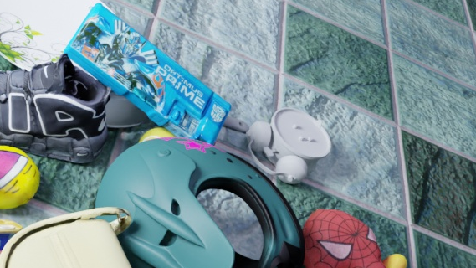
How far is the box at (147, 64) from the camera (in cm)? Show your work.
Edges: (79, 26), (217, 134)
True size: about 24.9 cm
Size in pixels = sqrt((217 - 79)^2 + (134 - 26)^2) = 175 px
Focal length: about 770 px
Distance from the camera = focal length * true size / size in pixels = 770 * 24.9 / 175 = 109.6 cm
